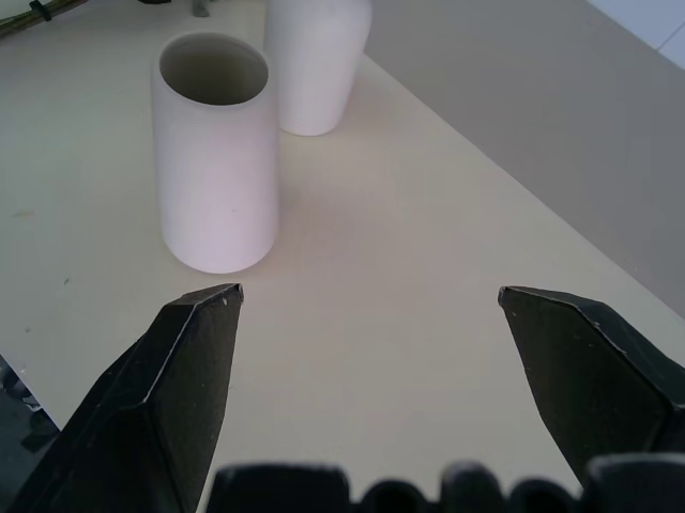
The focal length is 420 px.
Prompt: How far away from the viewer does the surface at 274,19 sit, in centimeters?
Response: roughly 30.8 cm

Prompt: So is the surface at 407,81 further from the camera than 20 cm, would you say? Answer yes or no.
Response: yes

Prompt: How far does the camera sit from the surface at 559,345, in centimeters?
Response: roughly 8.0 cm

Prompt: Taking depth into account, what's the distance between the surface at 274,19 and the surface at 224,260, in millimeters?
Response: roughly 180 mm

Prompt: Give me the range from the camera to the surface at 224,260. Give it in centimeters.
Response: roughly 29.4 cm

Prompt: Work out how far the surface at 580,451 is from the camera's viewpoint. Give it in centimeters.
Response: roughly 7.4 cm

